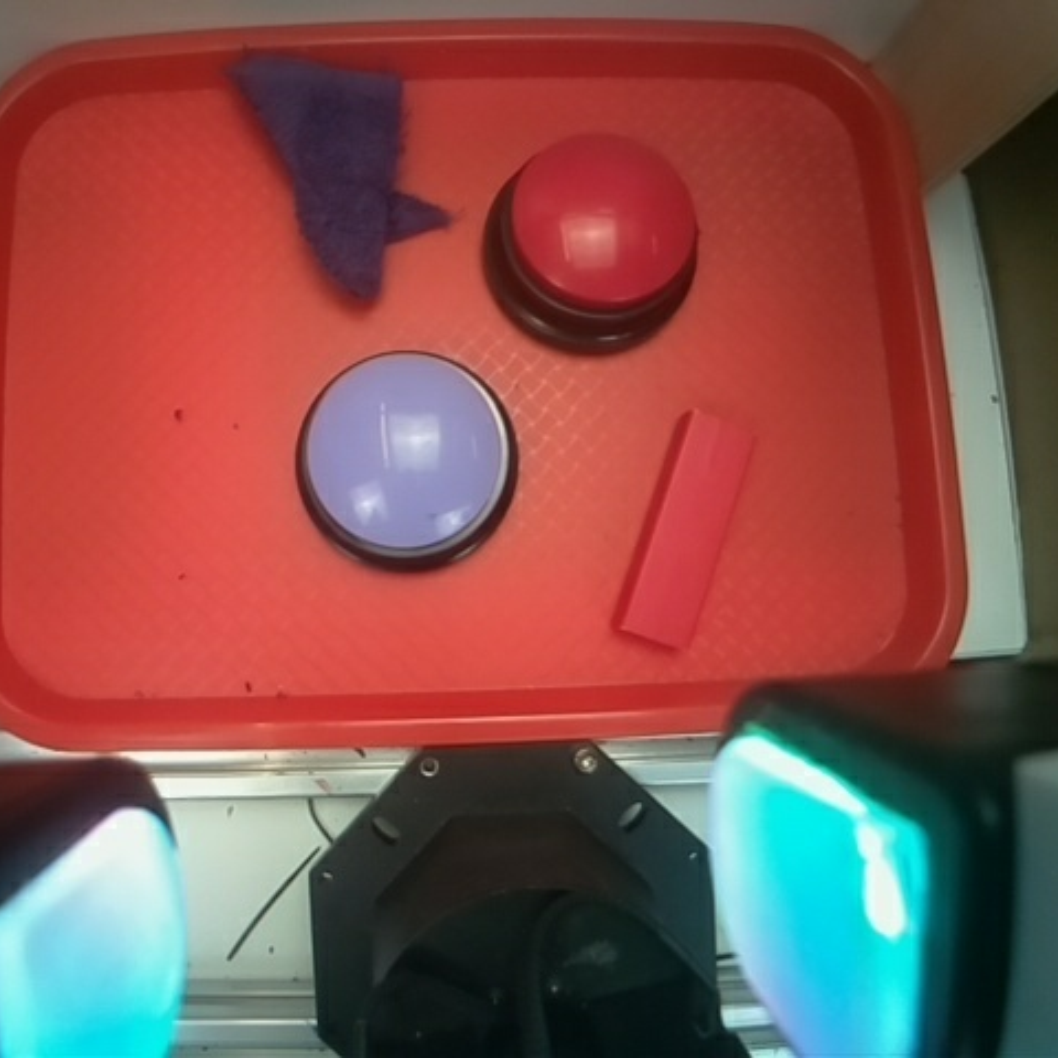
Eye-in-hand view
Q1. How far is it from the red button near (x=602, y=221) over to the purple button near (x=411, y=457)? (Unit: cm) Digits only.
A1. 11.3

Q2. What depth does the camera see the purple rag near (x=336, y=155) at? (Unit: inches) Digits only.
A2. 11.4

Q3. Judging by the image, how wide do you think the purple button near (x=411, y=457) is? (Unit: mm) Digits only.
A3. 80

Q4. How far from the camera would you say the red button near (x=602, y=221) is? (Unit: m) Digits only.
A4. 0.266

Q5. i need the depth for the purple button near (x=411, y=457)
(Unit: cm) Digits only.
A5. 27.3

